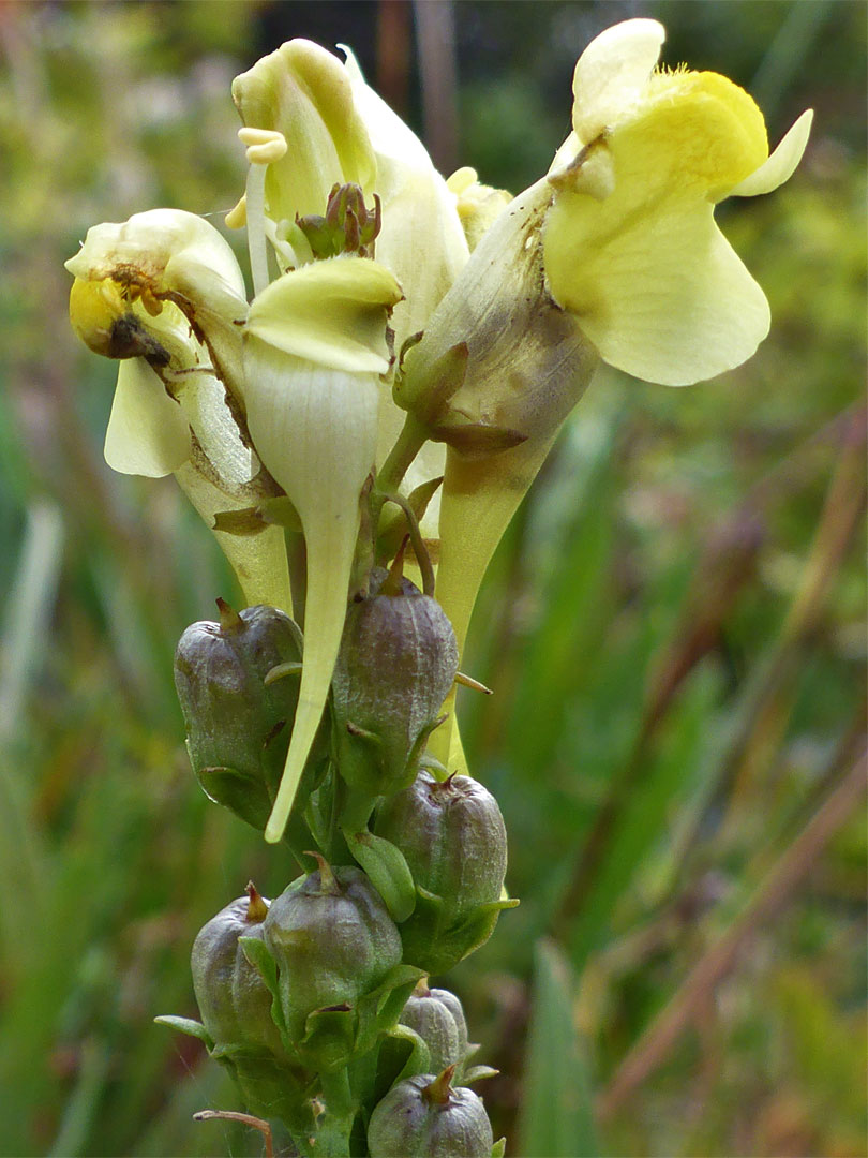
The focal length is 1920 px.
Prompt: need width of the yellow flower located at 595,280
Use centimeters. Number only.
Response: 1.2

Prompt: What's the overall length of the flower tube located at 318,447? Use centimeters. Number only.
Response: 2.3

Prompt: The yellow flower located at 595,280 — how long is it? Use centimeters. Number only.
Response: 3.1

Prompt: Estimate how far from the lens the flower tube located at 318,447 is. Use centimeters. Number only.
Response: 7.6

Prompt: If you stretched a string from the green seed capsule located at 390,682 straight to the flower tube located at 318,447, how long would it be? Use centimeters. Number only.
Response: 1.0

